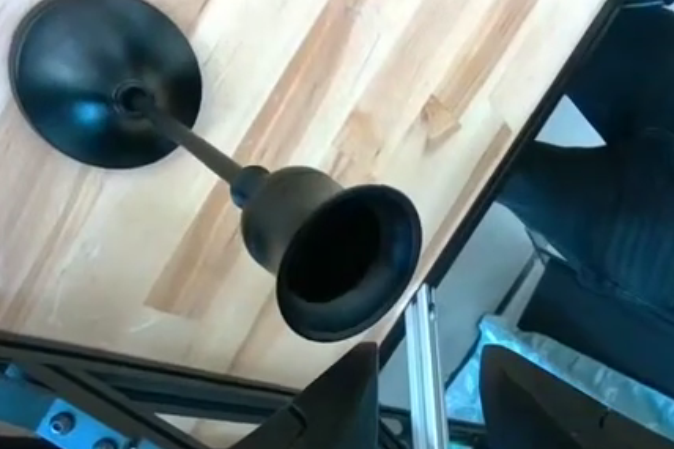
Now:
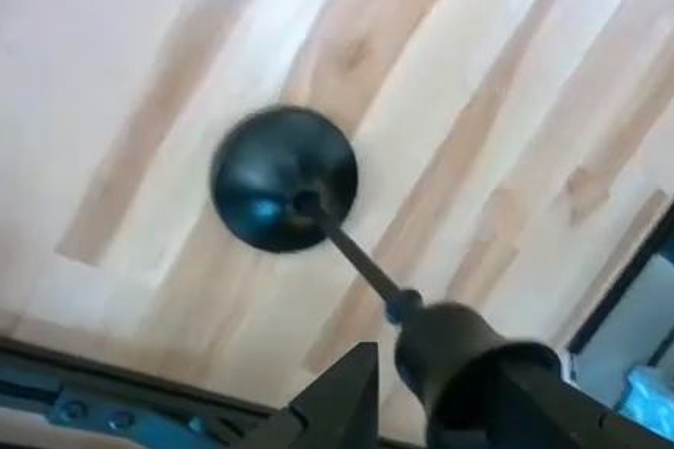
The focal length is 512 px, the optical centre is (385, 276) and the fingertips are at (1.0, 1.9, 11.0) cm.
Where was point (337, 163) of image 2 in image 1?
[175, 60]
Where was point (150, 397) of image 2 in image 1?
out of view
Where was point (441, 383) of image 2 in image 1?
[287, 240]
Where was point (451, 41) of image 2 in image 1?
out of view
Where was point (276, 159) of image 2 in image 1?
[96, 47]
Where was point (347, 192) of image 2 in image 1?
[190, 104]
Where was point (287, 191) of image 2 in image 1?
[113, 88]
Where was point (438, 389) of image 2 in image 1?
[284, 248]
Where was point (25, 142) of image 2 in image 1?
out of view
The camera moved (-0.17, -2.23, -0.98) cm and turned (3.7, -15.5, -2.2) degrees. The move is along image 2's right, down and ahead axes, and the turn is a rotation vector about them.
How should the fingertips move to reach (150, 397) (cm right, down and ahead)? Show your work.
Match in image 1: out of view, so can't triangulate
Depth by eye ≈ 23.9 cm
Right of the camera = (x − centre x) × depth / focal length = (150 − 385) × 23.9 / 512 = -11.0 cm
Down from the camera = (y − centre y) × depth / focal length = (397 − 276) × 23.9 / 512 = 5.6 cm
Offset = (right, down, depth) − fingertips = (-11.0, 5.6, 23.9) − (1.0, 1.9, 11.0) = (-12.0, 3.7, 12.9) cm
Is that point where the fingertips would close? no
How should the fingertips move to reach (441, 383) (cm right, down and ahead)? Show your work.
Match in image 1: (287, 240)
Lens distortion: small
Without the rotation = (287, 240) rotated by (-3.7, 15.5, 2.2) degrees = (428, 273)
Disparity in y = 273 − 383 = -110 px
Pixels from centre = 273 − 276 = -3 px
Depth = (focal length × move down − pixels from centre × move ahead) / disparity = (512 × (-2.23) − (-3) × (-0.98)) / (-110) = (-1141.76 − 2.94) / (-110) = -1144.7 / (-110) = 10.4 cm
Right of the camera = (x − centre x) × depth / focal length = (441 − 385) × 10.4 / 512 = 1.1 cm
Down from the camera = (y − centre y) × depth / focal length = (383 − 276) × 10.4 / 512 = 2.2 cm
Offset = (right, down, depth) − fingertips = (1.1, 2.2, 10.4) − (1.0, 1.9, 11.0) = (0.1, 0.3, -0.6) cm
Is that point where the fingertips would close? yes
